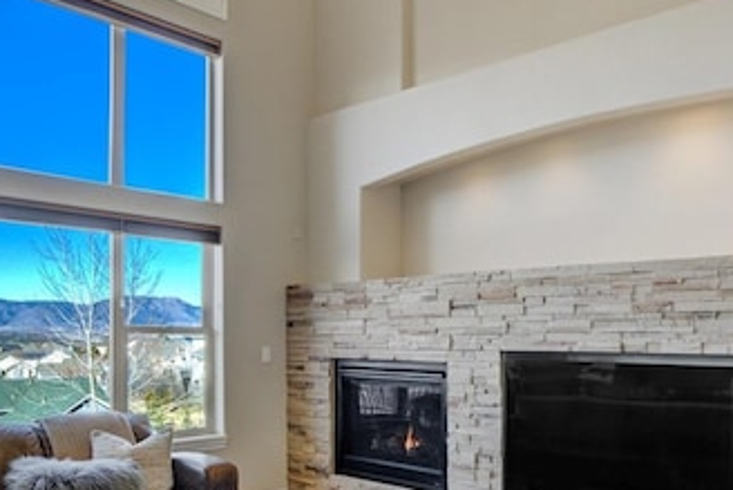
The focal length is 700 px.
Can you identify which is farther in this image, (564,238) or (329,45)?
(329,45)

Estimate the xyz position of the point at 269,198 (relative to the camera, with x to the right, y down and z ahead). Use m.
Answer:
(-0.77, -0.35, 5.54)

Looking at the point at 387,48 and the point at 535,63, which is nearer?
the point at 535,63

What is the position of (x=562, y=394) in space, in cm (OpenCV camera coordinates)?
(115, 89, 410)

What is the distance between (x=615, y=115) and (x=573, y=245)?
0.85m

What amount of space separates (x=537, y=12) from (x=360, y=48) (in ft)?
4.66

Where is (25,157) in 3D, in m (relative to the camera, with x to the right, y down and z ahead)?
(-2.12, -0.53, 4.32)

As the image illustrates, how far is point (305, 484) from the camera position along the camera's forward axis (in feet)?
17.2

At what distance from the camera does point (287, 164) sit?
18.8ft

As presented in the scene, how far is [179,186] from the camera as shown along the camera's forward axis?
5120 mm

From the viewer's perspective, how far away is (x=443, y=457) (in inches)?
179

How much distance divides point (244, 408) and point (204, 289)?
95cm

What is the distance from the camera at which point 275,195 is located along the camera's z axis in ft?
18.4

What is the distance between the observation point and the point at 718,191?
417 cm

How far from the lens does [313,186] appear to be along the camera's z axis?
5778 millimetres

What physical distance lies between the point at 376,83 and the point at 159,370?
273 cm

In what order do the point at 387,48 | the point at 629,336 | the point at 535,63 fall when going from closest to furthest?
1. the point at 629,336
2. the point at 535,63
3. the point at 387,48

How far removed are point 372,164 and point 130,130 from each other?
69.1 inches

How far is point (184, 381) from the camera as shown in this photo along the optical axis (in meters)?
4.96

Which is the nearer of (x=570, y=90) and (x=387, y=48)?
(x=570, y=90)

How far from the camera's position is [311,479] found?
521 cm

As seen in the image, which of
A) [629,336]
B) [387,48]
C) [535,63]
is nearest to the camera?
[629,336]

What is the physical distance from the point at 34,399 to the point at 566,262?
3.52 meters
